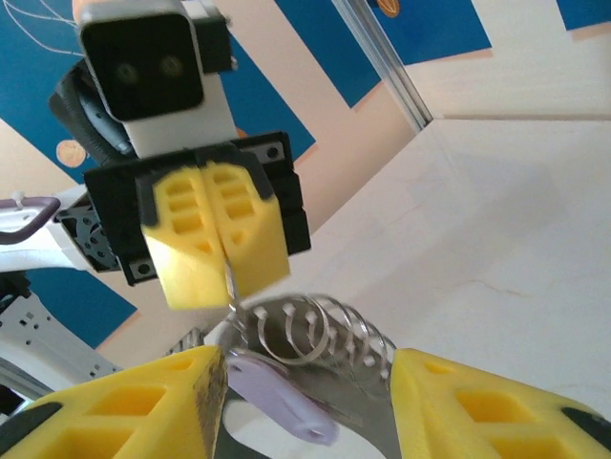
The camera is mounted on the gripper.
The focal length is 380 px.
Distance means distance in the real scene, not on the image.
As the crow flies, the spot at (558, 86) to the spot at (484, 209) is 21.6 cm.
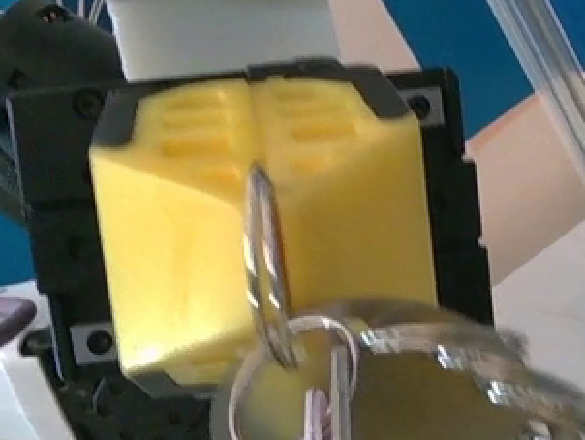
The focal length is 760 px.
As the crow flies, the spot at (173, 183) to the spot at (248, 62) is 8.0 cm.
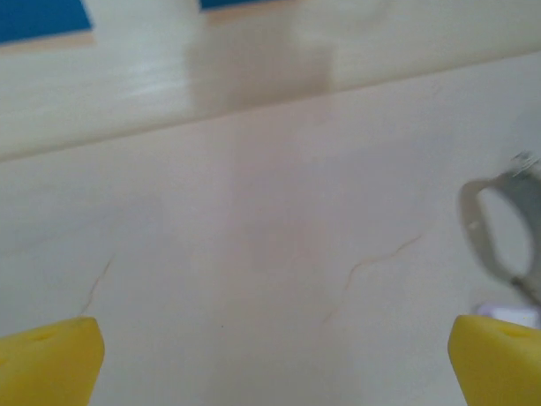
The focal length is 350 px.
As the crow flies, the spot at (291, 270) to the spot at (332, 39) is 34.1 cm.
